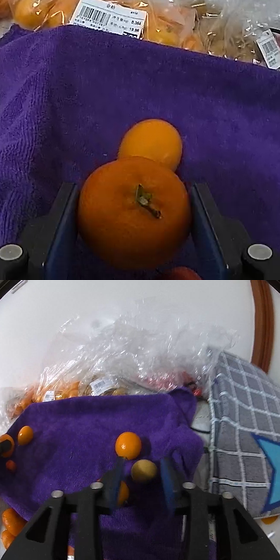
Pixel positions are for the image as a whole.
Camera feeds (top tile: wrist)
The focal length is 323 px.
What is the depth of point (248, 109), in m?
0.243
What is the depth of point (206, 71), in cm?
22.8
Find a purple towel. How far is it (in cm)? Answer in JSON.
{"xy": [242, 123], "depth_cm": 23.5}
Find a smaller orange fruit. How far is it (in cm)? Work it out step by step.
Pixel: (150, 143)
Endpoints: (124, 136), (182, 149)
Span in the image = sqrt((182 - 124)**2 + (149 - 136)**2) = 59 px
Actual span ~ 3.0 cm
Depth = focal length * actual span / span in the image = 323 * 3.0 / 59 = 16.4 cm
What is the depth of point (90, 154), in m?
0.170
